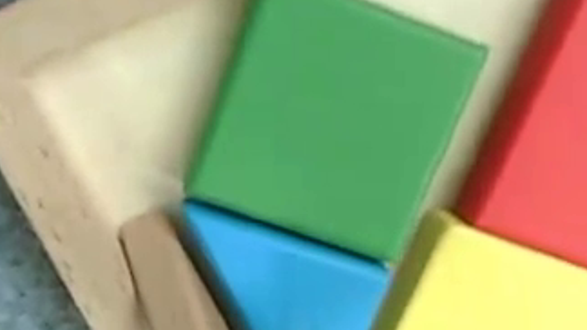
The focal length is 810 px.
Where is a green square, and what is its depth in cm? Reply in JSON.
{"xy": [341, 100], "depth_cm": 11.9}
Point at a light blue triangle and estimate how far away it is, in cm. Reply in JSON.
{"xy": [296, 291], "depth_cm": 12.8}
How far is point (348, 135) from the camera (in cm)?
12.1
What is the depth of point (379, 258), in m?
0.128
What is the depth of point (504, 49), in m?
0.125
